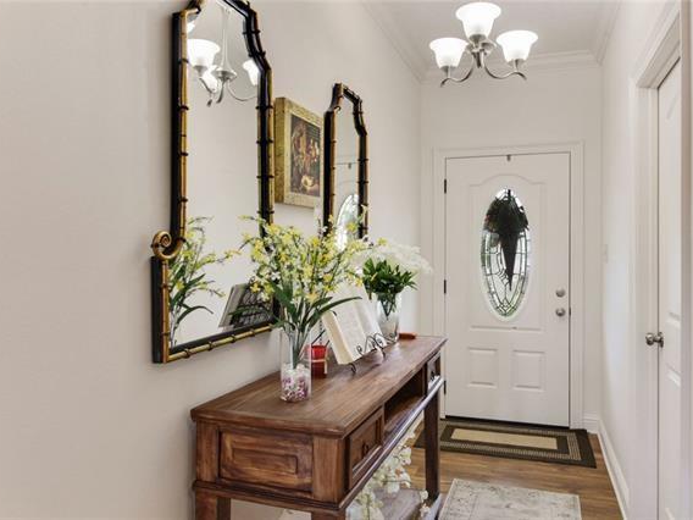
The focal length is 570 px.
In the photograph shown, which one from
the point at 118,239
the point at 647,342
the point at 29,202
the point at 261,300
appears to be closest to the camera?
the point at 29,202

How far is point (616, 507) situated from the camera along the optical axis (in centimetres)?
280

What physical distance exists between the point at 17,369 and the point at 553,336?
3668 millimetres

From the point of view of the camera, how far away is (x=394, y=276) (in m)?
2.51

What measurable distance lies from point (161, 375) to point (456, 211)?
3.18 meters

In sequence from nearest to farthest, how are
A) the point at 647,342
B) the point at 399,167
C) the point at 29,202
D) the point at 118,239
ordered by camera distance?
the point at 29,202 → the point at 118,239 → the point at 647,342 → the point at 399,167

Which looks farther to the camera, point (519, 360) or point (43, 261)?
point (519, 360)

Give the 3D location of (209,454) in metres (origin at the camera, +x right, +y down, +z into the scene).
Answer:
(-0.35, 0.50, 1.46)

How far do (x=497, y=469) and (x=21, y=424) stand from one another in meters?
2.82

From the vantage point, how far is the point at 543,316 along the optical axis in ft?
13.3

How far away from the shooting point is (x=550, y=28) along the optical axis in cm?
347

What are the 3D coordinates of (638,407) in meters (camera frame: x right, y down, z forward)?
(1.29, 0.65, 2.48)

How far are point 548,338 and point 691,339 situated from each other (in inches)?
98.5

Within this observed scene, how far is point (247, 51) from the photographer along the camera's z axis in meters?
1.77

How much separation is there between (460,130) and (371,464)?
3.13m

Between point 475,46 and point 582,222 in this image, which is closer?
point 475,46

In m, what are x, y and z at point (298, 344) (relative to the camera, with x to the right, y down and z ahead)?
(-0.13, 0.24, 1.58)

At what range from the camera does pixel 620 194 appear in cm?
296

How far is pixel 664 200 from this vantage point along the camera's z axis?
2.35m

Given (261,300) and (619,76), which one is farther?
(619,76)

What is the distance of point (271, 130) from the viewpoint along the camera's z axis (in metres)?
1.87

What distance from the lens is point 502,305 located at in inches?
163

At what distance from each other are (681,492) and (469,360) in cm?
255
